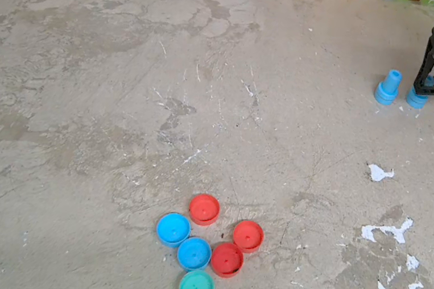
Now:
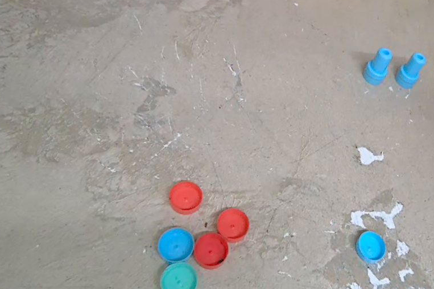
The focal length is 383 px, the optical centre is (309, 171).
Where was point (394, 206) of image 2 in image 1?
[404, 221]
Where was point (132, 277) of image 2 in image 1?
[152, 284]
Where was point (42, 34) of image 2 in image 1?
[76, 58]
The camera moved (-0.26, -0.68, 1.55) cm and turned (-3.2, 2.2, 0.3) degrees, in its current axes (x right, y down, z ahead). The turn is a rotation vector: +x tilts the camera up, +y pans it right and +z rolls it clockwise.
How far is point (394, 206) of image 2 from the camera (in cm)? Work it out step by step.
In image 1: (404, 221)
Lens distortion: small
With the camera's turn undone = (404, 221) rotated by (3.2, -2.2, -0.3) degrees = (388, 199)
Disparity in y = 199 - 206 = -7 px, too small to triangulate
Depth by eye ≈ 38.3 cm
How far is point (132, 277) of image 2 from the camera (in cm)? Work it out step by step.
In image 1: (152, 284)
Lens distortion: small, but non-square pixels can throw off triangulation
Depth by eye ≈ 28.0 cm
